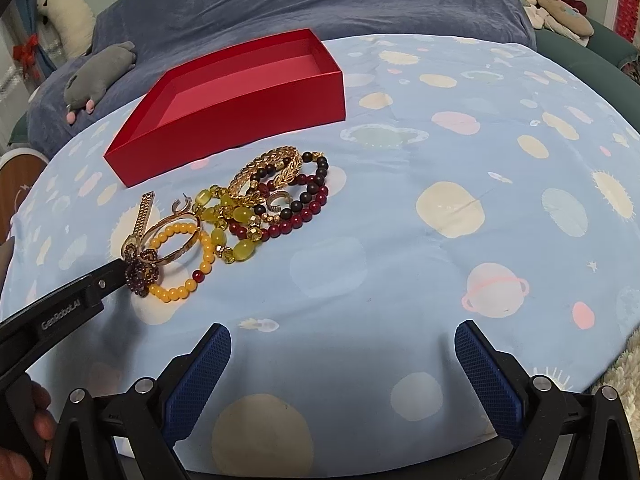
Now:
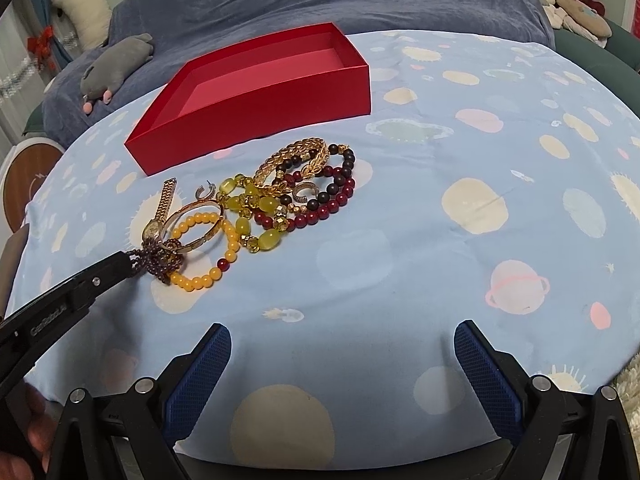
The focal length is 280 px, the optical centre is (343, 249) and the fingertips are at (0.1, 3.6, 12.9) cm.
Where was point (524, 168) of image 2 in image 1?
[502, 169]
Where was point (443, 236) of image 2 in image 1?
[418, 241]
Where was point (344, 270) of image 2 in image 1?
[317, 278]
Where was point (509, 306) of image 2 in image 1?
[487, 309]
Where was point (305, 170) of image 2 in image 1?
[278, 179]
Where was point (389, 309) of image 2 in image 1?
[364, 316]
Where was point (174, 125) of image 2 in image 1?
[153, 136]
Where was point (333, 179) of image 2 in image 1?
[306, 187]
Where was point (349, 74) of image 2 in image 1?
[323, 80]
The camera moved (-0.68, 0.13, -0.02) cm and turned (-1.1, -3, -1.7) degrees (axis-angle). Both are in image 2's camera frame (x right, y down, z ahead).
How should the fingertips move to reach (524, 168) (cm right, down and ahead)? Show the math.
Match in image 1: (502, 169)
Lens distortion: too large to triangulate
Depth: about 18.3 cm
Right of the camera: about 14.5 cm
Down from the camera: about -6.5 cm
Offset = (right, down, depth) - fingertips = (14.5, -6.5, 18.3) - (0.1, 3.6, 12.9) = (14.4, -10.1, 5.4) cm
If I closed now, would that point be between the fingertips? no
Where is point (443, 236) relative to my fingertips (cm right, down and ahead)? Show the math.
Match in image 1: (418, 241)
Lens distortion: small
Without the rotation = (418, 241) rotated by (1.1, 3, 1.7) degrees = (434, 238)
Parallax in x = 434 - 443 = -9 px, too small to triangulate
Depth: about 15.9 cm
Right of the camera: about 6.0 cm
Down from the camera: about -0.8 cm
Offset = (right, down, depth) - fingertips = (6.0, -0.8, 15.9) - (0.1, 3.6, 12.9) = (5.9, -4.4, 3.0) cm
If I closed now, would that point be between the fingertips? no
